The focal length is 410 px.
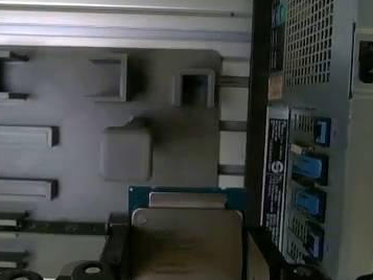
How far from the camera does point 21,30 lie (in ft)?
1.162

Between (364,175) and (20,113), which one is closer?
(364,175)

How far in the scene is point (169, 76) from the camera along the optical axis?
0.360 metres

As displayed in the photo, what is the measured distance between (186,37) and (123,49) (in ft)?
0.186

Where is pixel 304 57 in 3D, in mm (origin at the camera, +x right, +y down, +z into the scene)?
(75, -52, 266)

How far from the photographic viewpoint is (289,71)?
297mm

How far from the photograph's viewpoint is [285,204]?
1.176 feet

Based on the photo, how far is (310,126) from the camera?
254mm

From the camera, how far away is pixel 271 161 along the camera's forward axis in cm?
35.7

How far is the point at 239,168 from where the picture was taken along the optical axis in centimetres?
37.7

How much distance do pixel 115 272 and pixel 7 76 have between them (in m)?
0.282

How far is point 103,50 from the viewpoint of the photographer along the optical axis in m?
0.357

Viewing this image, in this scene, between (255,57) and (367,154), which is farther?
(255,57)

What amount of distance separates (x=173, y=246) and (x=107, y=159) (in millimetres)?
82

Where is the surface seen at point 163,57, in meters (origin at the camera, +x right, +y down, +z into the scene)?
(-0.020, -0.072, 0.358)

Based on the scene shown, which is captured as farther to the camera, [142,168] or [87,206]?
[87,206]

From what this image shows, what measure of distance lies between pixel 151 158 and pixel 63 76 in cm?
16.8
